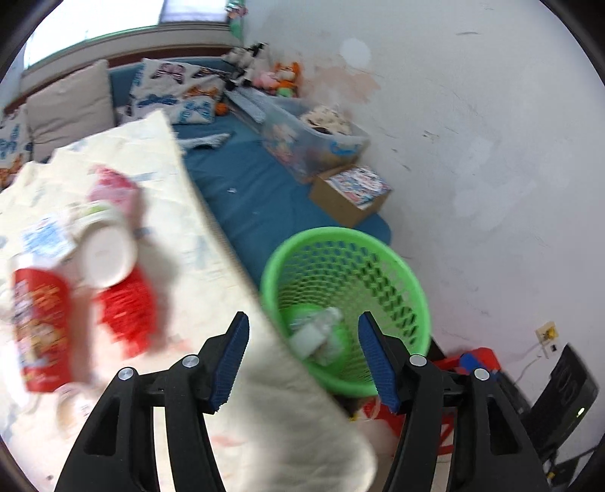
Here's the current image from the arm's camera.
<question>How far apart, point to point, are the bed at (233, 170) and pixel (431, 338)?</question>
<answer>Around 1.154 m, point to point.</answer>
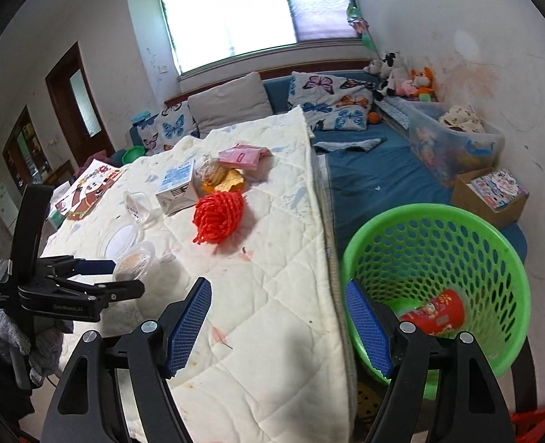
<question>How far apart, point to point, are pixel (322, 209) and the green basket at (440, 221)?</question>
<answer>Around 0.194 m, point to point.</answer>
